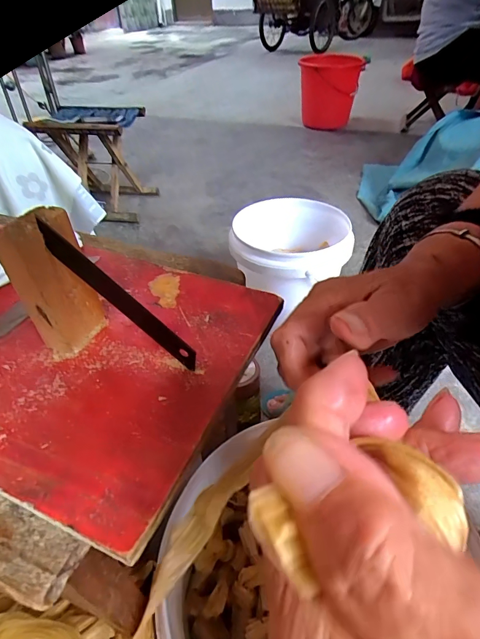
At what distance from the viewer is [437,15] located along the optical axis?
180.5cm

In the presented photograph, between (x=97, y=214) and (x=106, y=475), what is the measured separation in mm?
484

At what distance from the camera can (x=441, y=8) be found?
5.845 feet

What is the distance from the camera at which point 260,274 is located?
0.71m

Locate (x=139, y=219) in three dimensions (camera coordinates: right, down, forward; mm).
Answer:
(-328, -326, 1234)

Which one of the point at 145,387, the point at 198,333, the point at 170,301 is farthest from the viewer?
the point at 170,301

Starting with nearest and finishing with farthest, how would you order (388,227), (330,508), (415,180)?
(330,508) < (388,227) < (415,180)

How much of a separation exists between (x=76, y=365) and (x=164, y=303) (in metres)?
0.07

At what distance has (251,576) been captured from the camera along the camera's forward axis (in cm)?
35.5

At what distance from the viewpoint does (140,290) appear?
256 mm

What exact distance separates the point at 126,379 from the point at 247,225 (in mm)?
681

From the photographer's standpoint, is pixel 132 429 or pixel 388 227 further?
pixel 388 227

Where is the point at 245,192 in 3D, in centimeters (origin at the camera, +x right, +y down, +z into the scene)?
(1.9, -46.1, 137.3)

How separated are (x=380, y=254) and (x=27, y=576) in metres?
0.40

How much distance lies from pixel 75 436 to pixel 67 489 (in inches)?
0.99

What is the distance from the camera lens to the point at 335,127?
2.07 m

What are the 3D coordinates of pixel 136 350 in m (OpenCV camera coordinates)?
(-0.059, 0.018, 0.215)

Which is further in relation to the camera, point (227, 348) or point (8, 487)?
point (227, 348)

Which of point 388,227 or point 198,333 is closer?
point 198,333

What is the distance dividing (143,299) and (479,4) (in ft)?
7.76

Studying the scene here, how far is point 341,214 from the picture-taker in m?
0.82

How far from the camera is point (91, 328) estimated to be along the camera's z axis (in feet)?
0.73

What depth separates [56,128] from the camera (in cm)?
107.1
